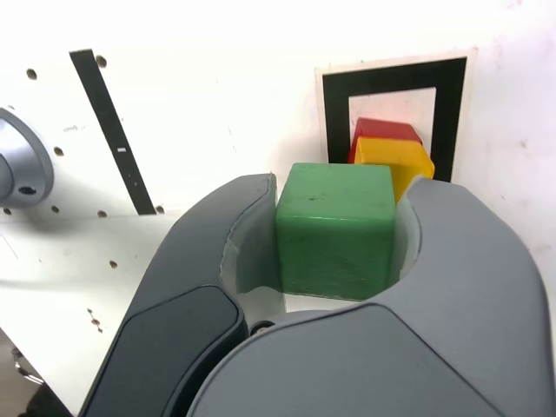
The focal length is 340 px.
camera depth of pixel 550,184: 0.267 m.
pixel 83,57 z distance from camera: 0.260 m.
pixel 83,57 distance from pixel 56,70: 0.028 m.
est. distance pixel 550,184 to pixel 278,76: 0.231 m.
pixel 491,303 depth from viewpoint: 0.061 m.
distance from camera to pixel 278,76: 0.251 m.
front-most of pixel 56,70, pixel 127,244: Pixel 56,70.
